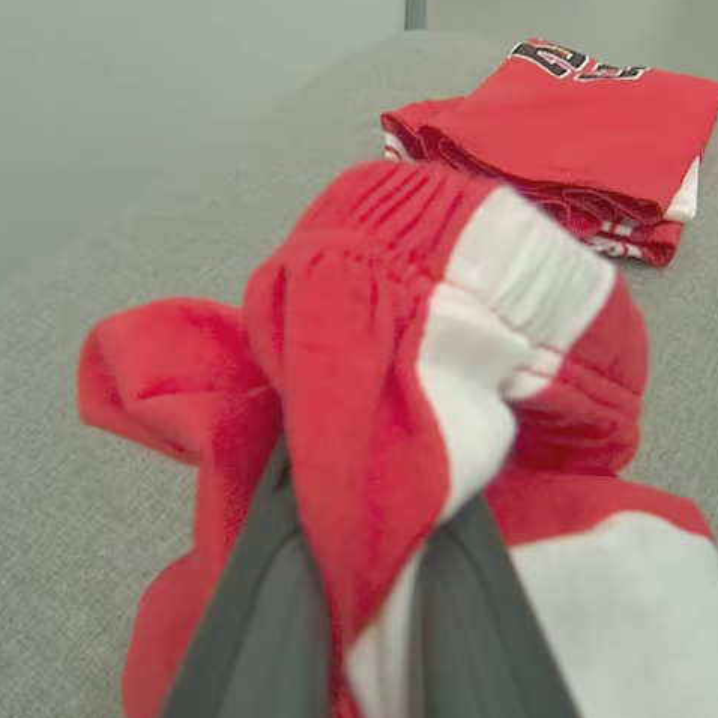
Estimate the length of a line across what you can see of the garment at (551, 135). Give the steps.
Real size ≈ 16.6 cm
Edge pixels: (430, 100), (697, 178)
Size in the image = √((697 - 430)² + (178 - 100)²) = 278 px
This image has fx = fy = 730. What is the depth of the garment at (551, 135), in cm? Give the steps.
Distance from the camera = focal length · real size / size in the image = 730 · 16.6 / 278 = 43.6 cm
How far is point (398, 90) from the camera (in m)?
0.54
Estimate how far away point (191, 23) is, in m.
0.77
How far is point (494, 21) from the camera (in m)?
1.74
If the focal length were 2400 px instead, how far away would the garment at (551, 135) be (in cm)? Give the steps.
Distance from the camera = focal length · real size / size in the image = 2400 · 16.6 / 278 = 143.3 cm
